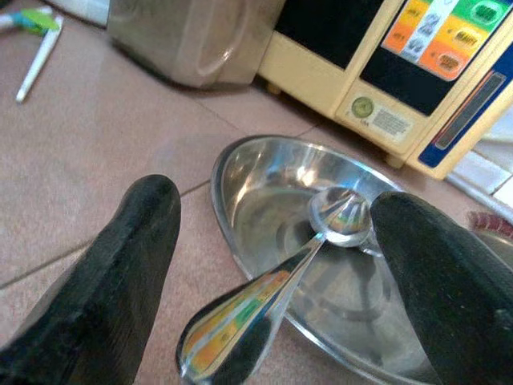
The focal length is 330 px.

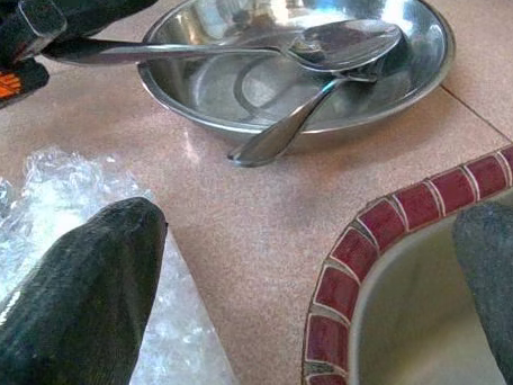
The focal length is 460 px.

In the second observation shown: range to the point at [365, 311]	17.7 centimeters.
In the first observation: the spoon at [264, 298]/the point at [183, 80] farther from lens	The point at [183, 80].
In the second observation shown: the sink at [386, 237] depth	19.0 centimeters.
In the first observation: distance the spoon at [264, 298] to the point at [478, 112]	26.8 centimeters.
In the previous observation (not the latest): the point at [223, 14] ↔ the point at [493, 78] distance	21.7 centimeters.
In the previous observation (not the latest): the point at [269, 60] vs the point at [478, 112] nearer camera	The point at [478, 112].
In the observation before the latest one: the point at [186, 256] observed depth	14.5 centimeters.
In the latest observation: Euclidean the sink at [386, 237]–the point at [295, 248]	4.0 centimeters.
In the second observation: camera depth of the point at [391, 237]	19.0 centimeters.
